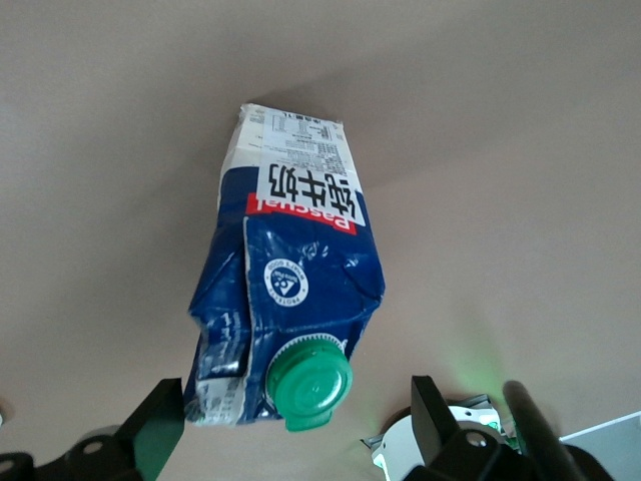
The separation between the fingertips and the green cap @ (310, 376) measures 3.2 centimetres.
